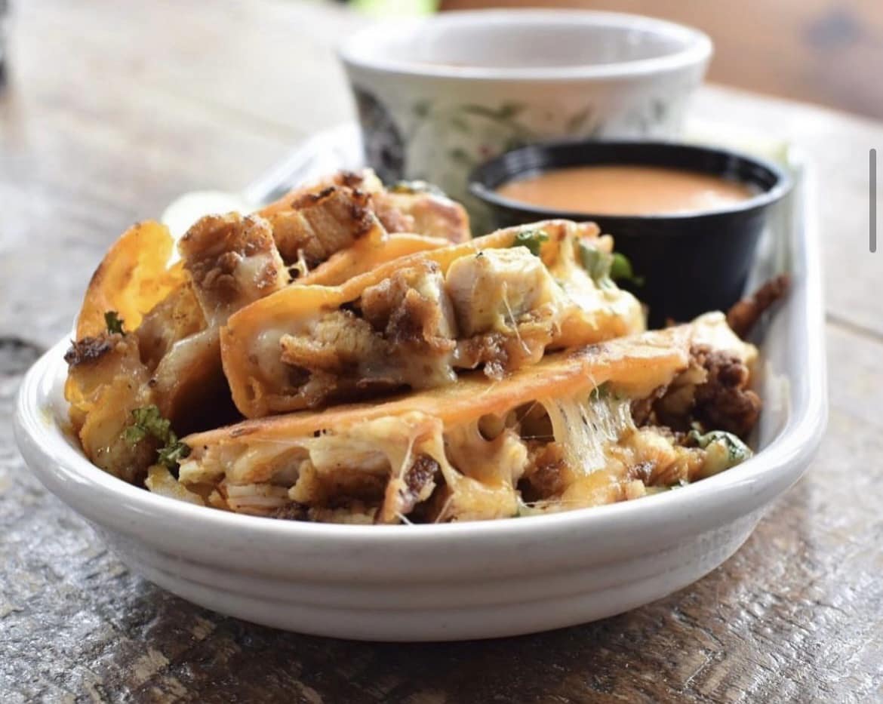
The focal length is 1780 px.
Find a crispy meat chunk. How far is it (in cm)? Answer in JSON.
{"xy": [232, 262], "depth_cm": 36.2}
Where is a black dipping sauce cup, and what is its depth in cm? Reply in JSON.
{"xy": [657, 242], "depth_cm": 47.0}
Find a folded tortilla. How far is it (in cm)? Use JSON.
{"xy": [492, 438], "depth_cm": 35.0}
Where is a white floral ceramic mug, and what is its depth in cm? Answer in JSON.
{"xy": [513, 84], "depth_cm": 54.5}
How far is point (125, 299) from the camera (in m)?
0.388
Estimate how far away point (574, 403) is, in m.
0.355
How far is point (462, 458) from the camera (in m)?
0.343
